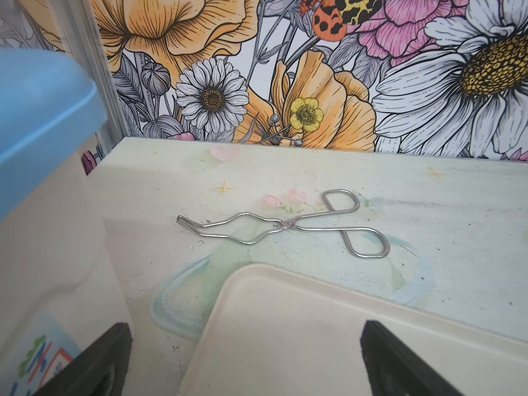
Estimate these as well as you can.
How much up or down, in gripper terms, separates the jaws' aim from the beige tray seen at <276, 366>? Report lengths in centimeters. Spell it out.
nine centimetres down
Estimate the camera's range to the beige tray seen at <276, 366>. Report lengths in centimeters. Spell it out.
eighteen centimetres
